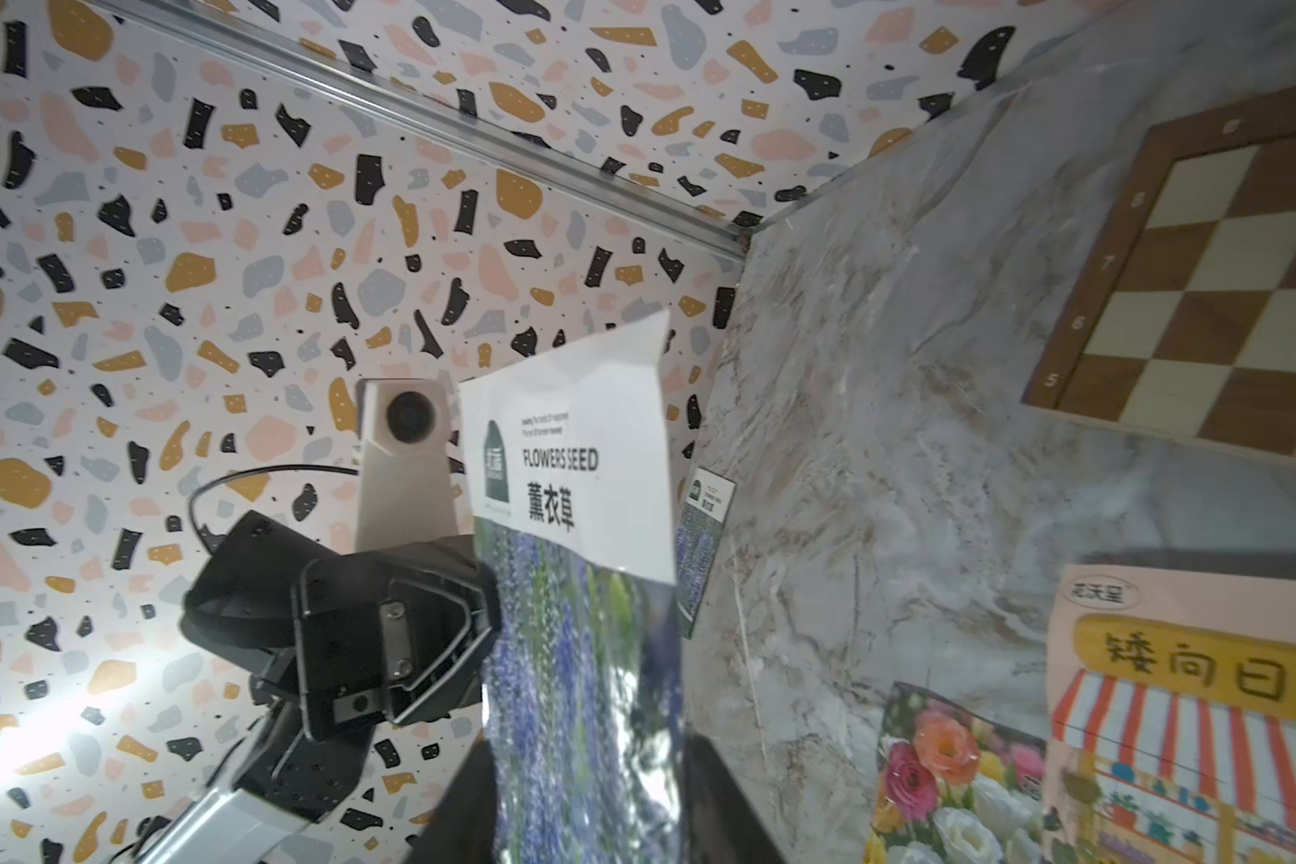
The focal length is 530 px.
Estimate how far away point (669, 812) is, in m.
0.09
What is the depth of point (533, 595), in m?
0.14
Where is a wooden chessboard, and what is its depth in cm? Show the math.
Pixel: (1199, 347)
Endpoints: (1188, 117), (1188, 441)
Apparent size = 441 − 117 = 324 px
Actual size ≈ 12.9 cm
Distance = focal length × actual size / apparent size = 530 × 12.9 / 324 = 21.1 cm
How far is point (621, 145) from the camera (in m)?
0.61
